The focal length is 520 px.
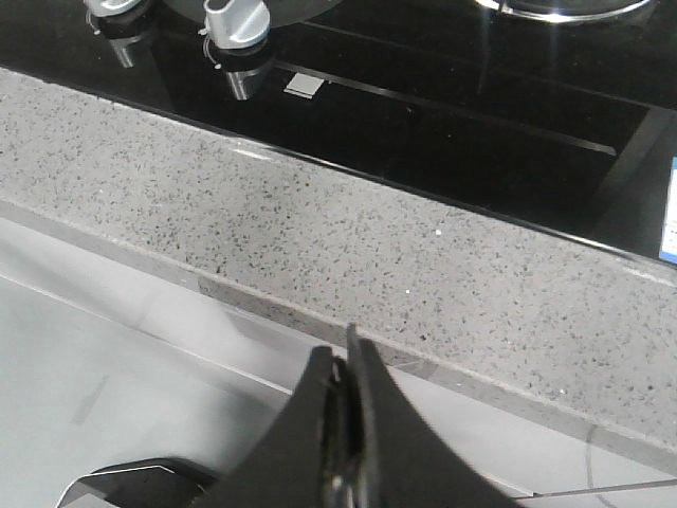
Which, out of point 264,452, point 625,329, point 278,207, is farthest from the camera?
point 278,207

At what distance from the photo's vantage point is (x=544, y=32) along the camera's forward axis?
340 mm

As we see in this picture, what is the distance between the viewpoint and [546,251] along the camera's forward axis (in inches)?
10.80

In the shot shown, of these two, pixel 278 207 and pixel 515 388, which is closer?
pixel 515 388

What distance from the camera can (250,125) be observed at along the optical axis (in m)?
0.317

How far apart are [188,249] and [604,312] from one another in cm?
21.5

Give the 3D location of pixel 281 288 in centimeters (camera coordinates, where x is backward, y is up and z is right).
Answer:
(-27.1, -2.4, -2.8)

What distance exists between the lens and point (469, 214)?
28.7cm

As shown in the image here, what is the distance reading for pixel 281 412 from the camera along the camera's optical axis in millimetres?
85

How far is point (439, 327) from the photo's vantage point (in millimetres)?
258

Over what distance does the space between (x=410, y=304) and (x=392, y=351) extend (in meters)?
0.026

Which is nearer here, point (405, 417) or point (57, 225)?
point (405, 417)

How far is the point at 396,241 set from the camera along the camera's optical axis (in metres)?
0.281

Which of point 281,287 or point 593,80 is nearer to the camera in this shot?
point 281,287

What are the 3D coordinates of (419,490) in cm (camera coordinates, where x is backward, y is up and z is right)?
(-6.3, -3.0, 1.0)

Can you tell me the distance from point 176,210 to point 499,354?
0.616ft

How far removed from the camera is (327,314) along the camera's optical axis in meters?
0.264

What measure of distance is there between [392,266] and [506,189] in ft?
0.253

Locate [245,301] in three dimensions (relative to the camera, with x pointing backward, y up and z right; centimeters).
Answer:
(-27.7, -3.2, -4.7)

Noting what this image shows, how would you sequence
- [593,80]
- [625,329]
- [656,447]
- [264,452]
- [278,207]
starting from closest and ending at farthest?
[264,452] < [656,447] < [625,329] < [278,207] < [593,80]

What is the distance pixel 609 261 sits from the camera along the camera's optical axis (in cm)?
27.0

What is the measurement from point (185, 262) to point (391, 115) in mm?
148

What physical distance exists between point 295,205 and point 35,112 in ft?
0.588
